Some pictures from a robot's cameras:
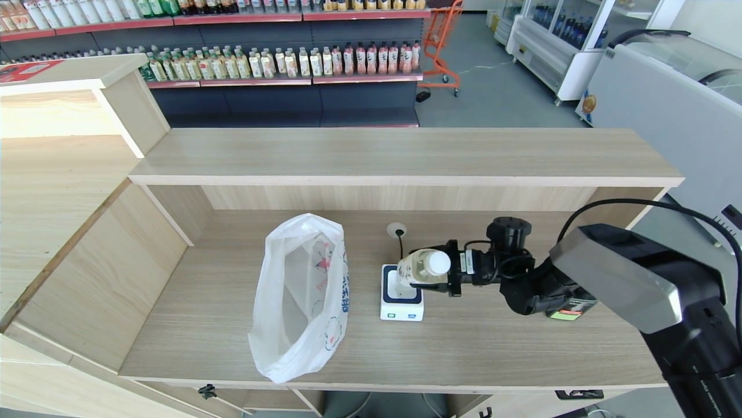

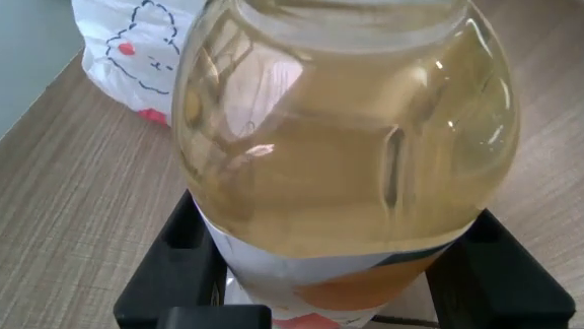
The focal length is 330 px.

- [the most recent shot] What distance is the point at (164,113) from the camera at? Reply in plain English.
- The point at (164,113) is at a depth of 269 mm.
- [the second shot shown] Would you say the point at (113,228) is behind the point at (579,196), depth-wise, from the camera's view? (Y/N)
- N.
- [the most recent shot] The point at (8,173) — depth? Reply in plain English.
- The point at (8,173) lies at roughly 212 mm from the camera.
